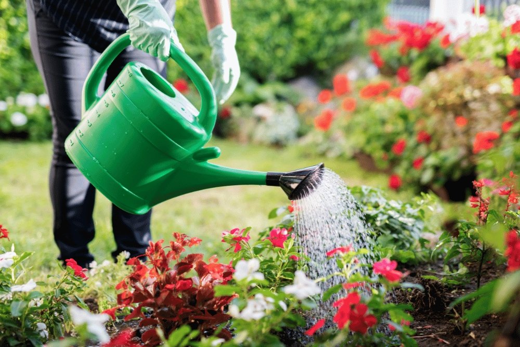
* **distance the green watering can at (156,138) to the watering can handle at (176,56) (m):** 0.19
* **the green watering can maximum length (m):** 0.53
